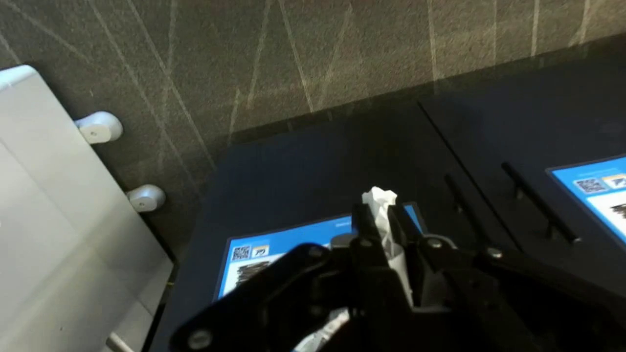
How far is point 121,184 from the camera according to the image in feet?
3.285

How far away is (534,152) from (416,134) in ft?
0.640

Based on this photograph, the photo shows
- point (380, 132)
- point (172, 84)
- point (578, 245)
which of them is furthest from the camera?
point (172, 84)

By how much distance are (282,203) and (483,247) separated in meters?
0.487

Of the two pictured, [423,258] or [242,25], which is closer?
[423,258]

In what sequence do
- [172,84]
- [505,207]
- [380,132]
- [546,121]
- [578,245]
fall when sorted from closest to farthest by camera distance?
[578,245] → [505,207] → [546,121] → [380,132] → [172,84]

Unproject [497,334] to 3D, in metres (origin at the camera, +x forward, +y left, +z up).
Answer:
(0.077, -0.039, -0.033)

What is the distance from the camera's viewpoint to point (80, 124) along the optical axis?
0.875 metres

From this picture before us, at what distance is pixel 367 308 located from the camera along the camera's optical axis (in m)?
0.088

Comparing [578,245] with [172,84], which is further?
[172,84]

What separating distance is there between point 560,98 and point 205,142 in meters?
0.780

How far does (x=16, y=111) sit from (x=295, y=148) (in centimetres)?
58.1

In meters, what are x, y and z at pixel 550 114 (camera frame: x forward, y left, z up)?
(0.612, -0.401, 0.108)

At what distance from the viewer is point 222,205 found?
2.101 ft

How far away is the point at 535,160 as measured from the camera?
20.70 inches

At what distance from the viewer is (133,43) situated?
780 millimetres

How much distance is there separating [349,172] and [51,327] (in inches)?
26.73

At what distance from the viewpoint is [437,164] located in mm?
579

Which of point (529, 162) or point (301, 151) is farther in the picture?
point (301, 151)

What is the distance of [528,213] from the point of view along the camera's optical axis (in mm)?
448

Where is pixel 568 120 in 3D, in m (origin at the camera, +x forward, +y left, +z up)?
(0.586, -0.414, 0.095)

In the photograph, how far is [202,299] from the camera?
1.547 ft

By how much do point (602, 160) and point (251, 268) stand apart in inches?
19.81
